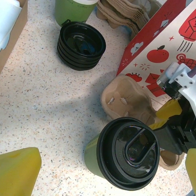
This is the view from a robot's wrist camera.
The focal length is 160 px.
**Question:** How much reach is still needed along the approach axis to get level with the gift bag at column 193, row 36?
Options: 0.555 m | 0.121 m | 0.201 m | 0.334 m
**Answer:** 0.201 m

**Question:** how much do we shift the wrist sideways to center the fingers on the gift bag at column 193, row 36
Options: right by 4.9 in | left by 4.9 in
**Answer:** right by 4.9 in

